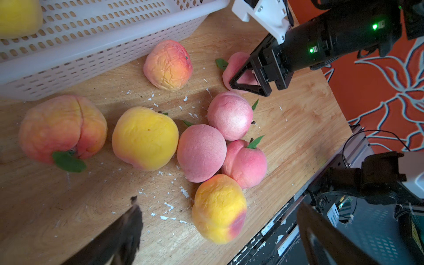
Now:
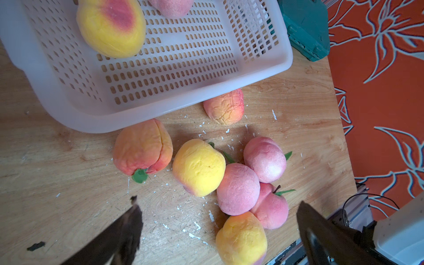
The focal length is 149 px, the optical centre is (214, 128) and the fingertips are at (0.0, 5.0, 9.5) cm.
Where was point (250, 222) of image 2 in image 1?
[220, 182]
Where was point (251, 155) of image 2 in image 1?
[211, 113]
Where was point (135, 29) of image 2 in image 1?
out of view
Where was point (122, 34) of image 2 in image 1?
out of view
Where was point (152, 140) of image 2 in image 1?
[62, 114]
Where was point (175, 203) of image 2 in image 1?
[135, 188]
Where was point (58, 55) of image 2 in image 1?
out of view
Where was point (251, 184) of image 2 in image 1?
[209, 140]
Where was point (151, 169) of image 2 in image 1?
[79, 150]
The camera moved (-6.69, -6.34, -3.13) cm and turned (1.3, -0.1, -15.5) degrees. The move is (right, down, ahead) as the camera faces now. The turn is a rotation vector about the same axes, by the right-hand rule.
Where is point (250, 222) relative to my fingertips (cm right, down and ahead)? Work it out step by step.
Same point in image 1: (220, 182)
Lens distortion: small
Without the rotation = (220, 182) rotated by (-1.3, 0.1, 15.5) degrees = (205, 185)
Parallax in x = 205 − 250 = -45 px
Pixels from centre = 205 − 214 = -9 px
Depth = (focal length × move right − pixels from centre × move ahead) / parallax = (149 × (-6.69) − (-9) × (-3.13)) / (-45) = (-996.81 − 28.17) / (-45) = -1024.98 / (-45) = 22.8 cm
Right of the camera ≈ 5.6 cm
Down from the camera ≈ 13.5 cm
From the fingertips = (right, down, depth) − fingertips = (5.6, 13.5, 22.8) − (0.0, 5.0, 9.5) = (5.6, 8.5, 13.3) cm
Between the fingers? no
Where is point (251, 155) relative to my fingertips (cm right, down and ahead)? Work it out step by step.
Same point in image 1: (211, 113)
Lens distortion: small, but non-square pixels can throw off triangulation
Depth ≈ 27.5 cm
Right of the camera ≈ 6.9 cm
Down from the camera ≈ 4.6 cm
From the fingertips = (right, down, depth) − fingertips = (6.9, 4.6, 27.5) − (0.0, 5.0, 9.5) = (6.9, -0.4, 18.0) cm
Between the fingers? no
